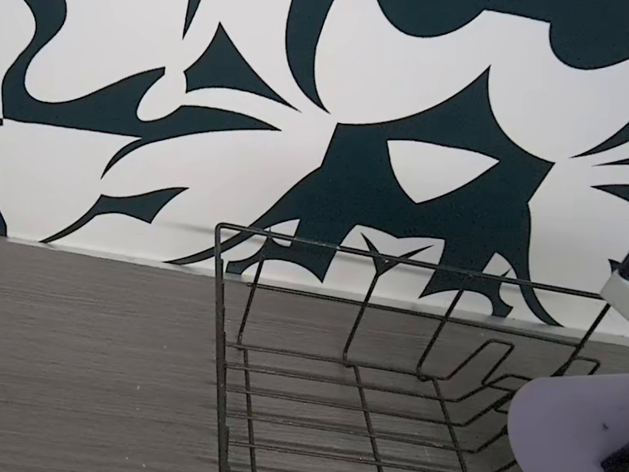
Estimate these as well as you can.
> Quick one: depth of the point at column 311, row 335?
around 60.4 cm
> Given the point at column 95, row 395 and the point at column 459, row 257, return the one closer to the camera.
the point at column 95, row 395
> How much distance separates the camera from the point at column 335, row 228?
around 63.4 cm
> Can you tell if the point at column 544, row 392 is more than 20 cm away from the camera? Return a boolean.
true
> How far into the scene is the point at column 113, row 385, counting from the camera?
around 44.4 cm
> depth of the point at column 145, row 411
around 43.9 cm
